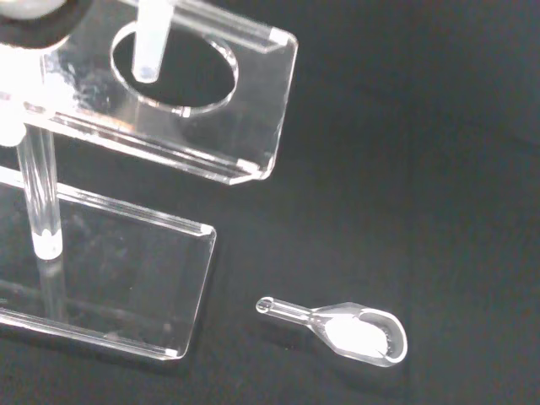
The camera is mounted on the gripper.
Using depth, how far is the spot at pixel (420, 224) from the spot at pixel (504, 219), in mm? Answer in JSON.
Answer: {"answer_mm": 89}
I need to know which of the spot at pixel (96, 151) and the spot at pixel (4, 339) is farther from the camera. Answer in JSON.
Answer: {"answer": "spot at pixel (96, 151)"}
What's the distance between the spot at pixel (96, 151) and the spot at pixel (429, 159), in mm? Answer in JSON.
Answer: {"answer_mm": 290}
What's the difference between how far the spot at pixel (268, 310) is and how far the spot at pixel (34, 162) is from the camera, in mm? Answer in JSON.
Answer: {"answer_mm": 103}
